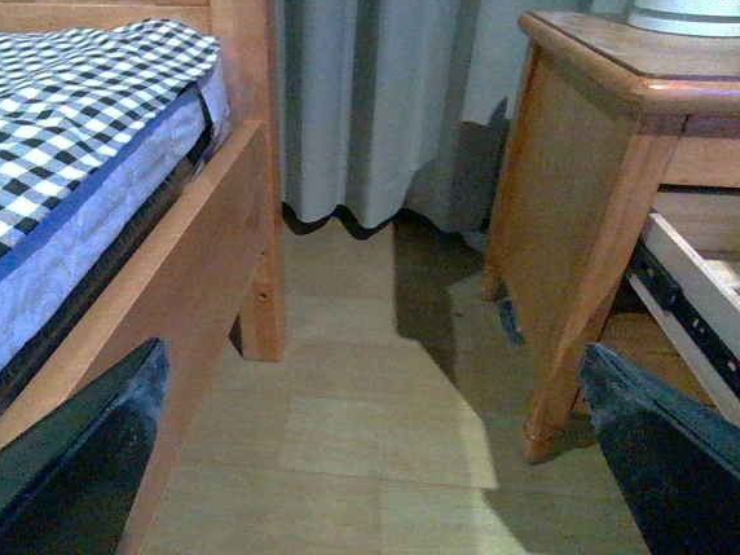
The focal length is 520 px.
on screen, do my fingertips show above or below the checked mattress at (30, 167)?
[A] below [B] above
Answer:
A
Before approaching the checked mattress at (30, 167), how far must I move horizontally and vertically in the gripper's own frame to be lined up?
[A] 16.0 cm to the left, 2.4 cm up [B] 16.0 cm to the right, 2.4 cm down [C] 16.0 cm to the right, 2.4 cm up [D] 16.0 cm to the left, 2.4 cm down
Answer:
D
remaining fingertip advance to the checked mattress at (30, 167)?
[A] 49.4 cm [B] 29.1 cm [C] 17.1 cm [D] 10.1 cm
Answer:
C
